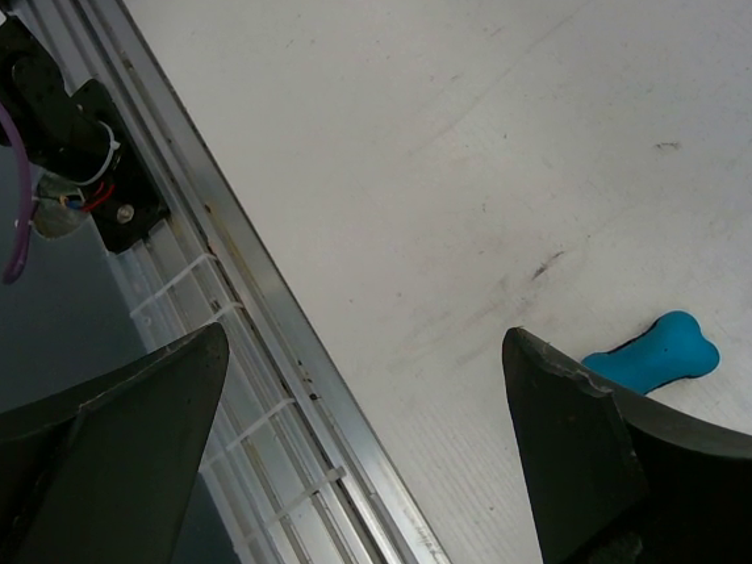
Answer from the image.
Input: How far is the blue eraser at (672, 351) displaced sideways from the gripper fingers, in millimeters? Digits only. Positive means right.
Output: 170
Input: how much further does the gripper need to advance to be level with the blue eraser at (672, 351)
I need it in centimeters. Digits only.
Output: 7.2
